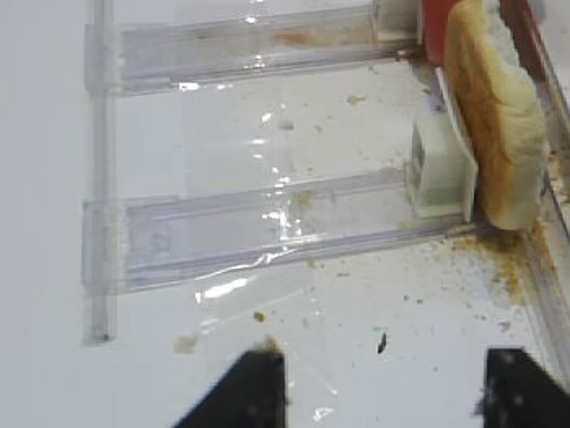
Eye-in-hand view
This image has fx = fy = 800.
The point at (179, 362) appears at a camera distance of 299 mm.
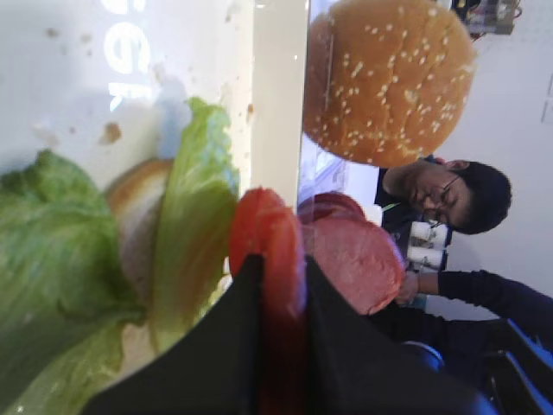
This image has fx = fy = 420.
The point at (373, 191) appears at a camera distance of 662 mm.
